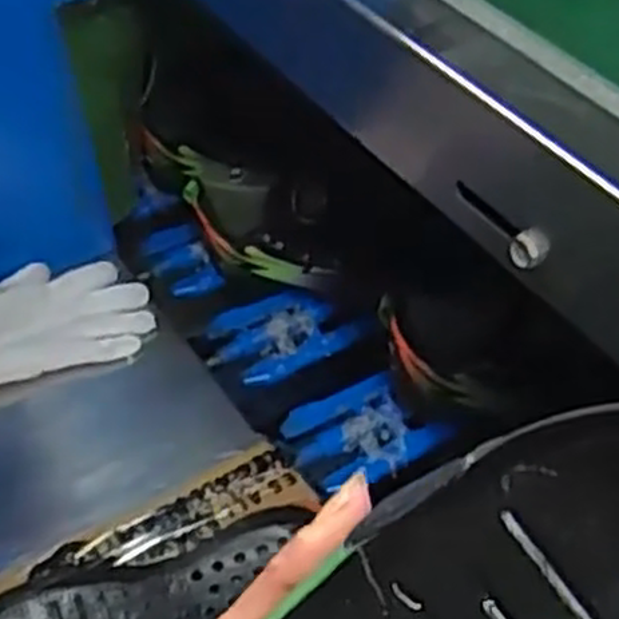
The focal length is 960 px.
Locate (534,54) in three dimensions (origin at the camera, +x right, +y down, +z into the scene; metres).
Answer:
(0.103, -0.115, 0.443)

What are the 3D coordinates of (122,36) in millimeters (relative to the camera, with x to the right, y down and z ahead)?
(-157, -230, 852)

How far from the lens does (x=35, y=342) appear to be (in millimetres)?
817

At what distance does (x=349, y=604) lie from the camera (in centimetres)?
24.3

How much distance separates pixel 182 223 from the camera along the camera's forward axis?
0.993 meters

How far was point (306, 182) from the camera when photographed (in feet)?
2.753

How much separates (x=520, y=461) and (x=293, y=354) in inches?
25.83

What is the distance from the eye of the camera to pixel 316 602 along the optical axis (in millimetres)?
245

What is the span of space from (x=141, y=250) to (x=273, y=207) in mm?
177

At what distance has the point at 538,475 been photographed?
0.754 ft

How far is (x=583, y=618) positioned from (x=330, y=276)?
2.159ft

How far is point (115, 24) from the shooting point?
837 millimetres

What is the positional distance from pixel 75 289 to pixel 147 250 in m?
0.110

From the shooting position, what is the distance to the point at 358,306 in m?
0.890

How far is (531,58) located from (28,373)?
20.63 inches

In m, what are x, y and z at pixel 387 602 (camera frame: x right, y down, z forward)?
(0.020, 0.075, 0.241)

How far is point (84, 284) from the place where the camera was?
0.881 meters
